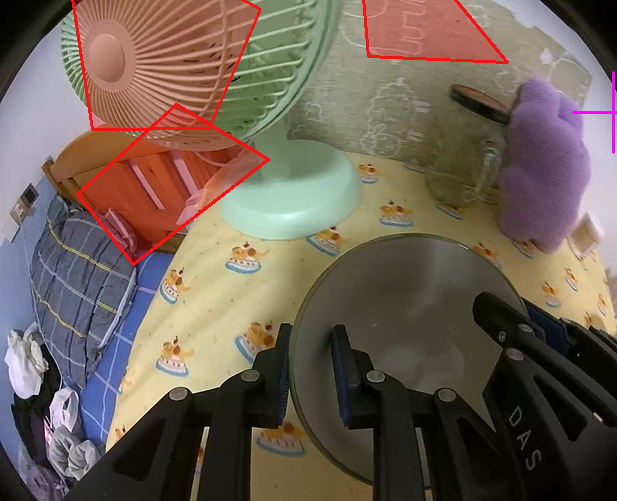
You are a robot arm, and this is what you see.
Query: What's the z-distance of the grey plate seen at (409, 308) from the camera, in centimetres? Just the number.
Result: 14.1
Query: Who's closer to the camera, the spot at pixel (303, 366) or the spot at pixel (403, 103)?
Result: spot at pixel (303, 366)
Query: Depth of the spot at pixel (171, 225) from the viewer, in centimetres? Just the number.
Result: 57.1
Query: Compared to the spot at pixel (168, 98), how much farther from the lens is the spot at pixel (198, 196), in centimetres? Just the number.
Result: 29.1
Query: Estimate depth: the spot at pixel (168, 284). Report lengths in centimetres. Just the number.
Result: 21.0
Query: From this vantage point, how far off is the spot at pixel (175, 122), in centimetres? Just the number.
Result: 10.1
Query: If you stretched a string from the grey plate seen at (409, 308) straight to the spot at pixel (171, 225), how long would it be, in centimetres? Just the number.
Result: 64.1
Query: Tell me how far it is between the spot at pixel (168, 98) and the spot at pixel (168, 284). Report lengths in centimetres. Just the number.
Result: 18.0
